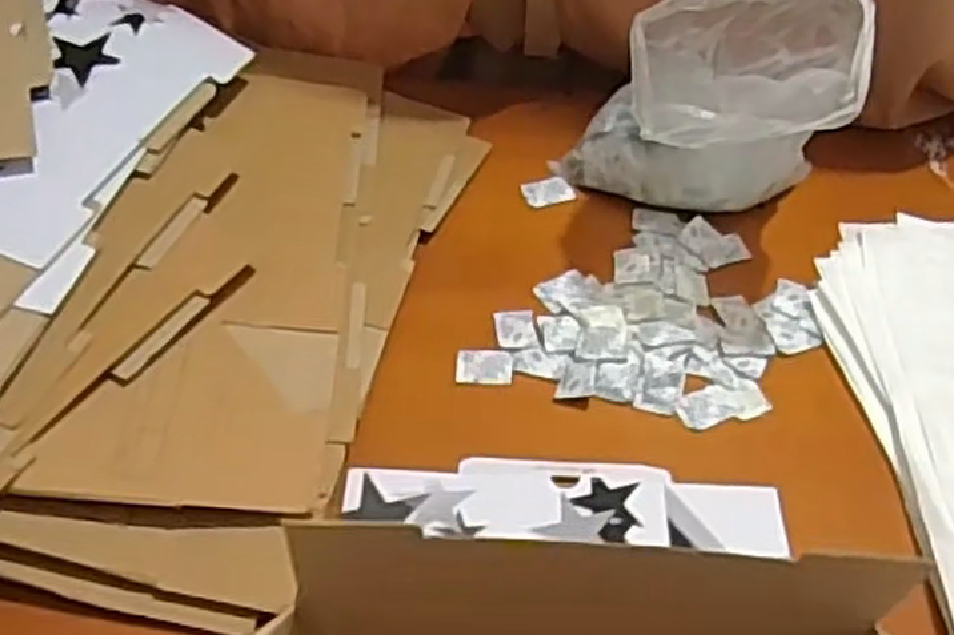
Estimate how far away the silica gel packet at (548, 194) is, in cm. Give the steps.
Edges: (522, 198), (573, 187)
Actual size ≈ 4.4 cm
Size in pixels = sqrt((573 - 522)^2 + (198 - 187)^2) = 52 px
Focal length ≈ 1040 px
Depth = focal length * actual size / size in pixels = 1040 * 4.4 / 52 = 88.0 cm
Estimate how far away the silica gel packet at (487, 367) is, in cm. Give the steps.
Edges: (455, 367), (513, 367)
Actual size ≈ 4.1 cm
Size in pixels = 513 - 455 = 58 px
Depth = focal length * actual size / size in pixels = 1040 * 4.1 / 58 = 73.5 cm
